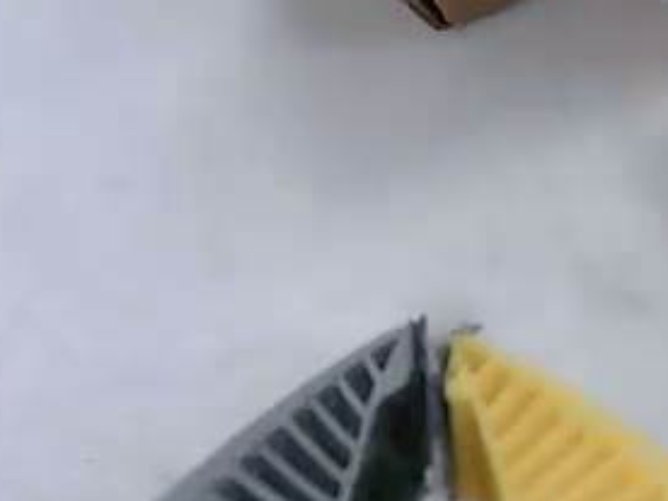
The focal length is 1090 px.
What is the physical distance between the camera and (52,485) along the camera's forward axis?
0.241 m

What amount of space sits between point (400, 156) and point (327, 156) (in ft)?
0.061

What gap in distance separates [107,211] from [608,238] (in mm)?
126

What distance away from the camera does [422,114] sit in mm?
229

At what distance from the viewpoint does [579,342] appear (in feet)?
0.623

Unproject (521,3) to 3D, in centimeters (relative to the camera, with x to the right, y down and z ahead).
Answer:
(3.9, -5.3, 22.7)

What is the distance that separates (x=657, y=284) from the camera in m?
0.187

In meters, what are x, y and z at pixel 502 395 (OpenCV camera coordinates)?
(0.020, 0.017, 0.127)

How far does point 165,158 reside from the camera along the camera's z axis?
0.266 metres

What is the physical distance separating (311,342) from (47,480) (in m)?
0.066

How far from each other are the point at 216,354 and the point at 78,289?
0.048 metres

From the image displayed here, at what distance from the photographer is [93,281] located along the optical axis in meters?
0.262

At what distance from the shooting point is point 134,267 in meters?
0.257

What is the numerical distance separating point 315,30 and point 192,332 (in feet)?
0.247

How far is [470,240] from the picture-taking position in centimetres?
21.0

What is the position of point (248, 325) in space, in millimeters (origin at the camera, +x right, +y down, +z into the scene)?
(-17, 15, 231)

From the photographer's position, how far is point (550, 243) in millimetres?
201
